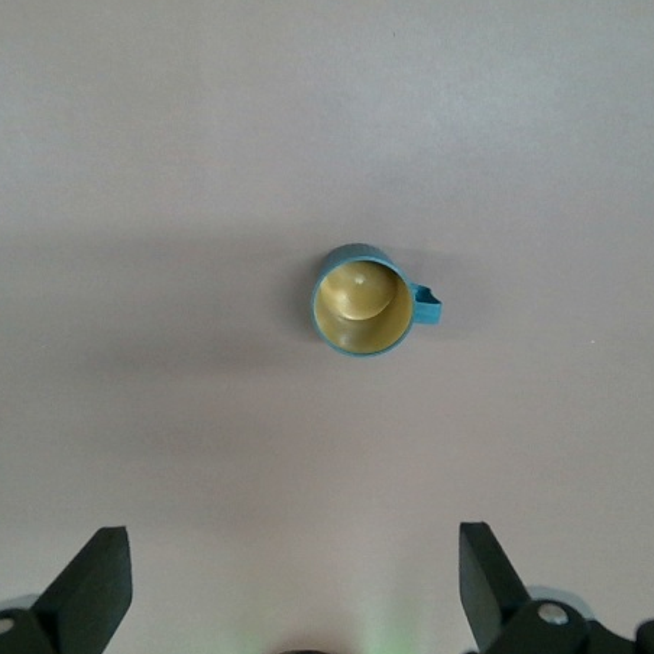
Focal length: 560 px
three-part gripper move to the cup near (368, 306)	Right by 0.05 meters, then up by 0.04 meters, then forward by 0.37 meters
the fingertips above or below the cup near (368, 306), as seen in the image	Below
